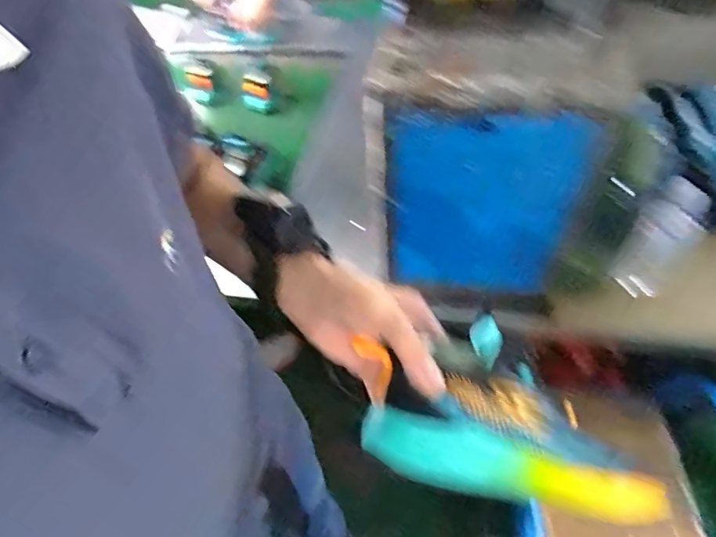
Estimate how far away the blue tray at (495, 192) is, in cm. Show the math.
Opposite edges: (387, 159), (596, 159)
Actual size ≈ 31.8 cm
Apparent size = 596 - 387 = 209 px
Focal length ≈ 470 px
Depth = focal length × actual size / apparent size = 470 × 31.8 / 209 = 71.5 cm
